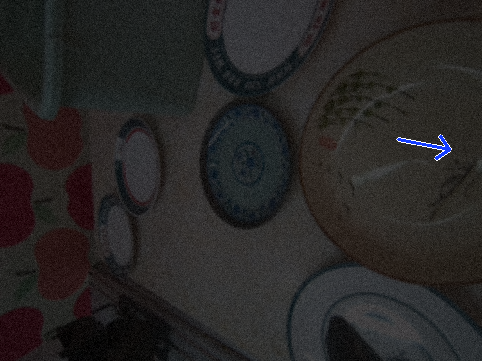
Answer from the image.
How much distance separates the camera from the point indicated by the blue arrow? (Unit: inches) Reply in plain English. Approximately 7.5 inches.
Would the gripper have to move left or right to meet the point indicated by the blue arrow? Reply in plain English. Right, that's it.
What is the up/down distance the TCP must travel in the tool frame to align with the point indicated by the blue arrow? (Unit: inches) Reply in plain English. The point indicated by the blue arrow is 1.1 inches up.
